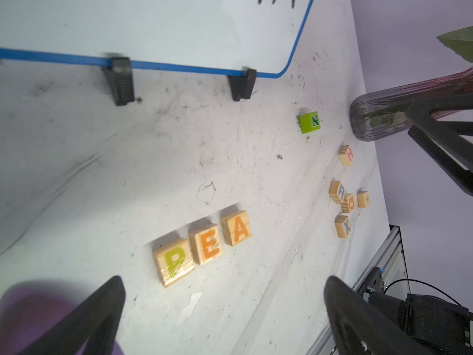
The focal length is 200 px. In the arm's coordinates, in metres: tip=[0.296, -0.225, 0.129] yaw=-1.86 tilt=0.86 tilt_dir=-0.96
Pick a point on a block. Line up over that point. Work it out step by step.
Block: pixel (236, 229)
Spot straight below the gripper: (161, 253)
Error right in the picture ≈ 0.083 m
Error up in the picture ≈ 0.015 m
Picture right, in the arm's axes = (cos(yaw), sin(yaw)) = (cos(-1.86), sin(-1.86)) = (-0.285, -0.958)
Picture up, in the arm's axes = (-sin(yaw), cos(yaw)) = (0.958, -0.285)
Move = error right × picture right + error up × picture up = 0.083 × (-0.285, -0.958) + 0.015 × (0.958, -0.285) = (-0.009, -0.084) m
Target = tip + move = (0.296, -0.225) + (-0.009, -0.084) = (0.287, -0.309) m
Length of the move = √((-0.009)² + (-0.084)²) = 0.084 m
Lined up before moving (within 0.02 m)? 0.084 ≥ 0.02, so no
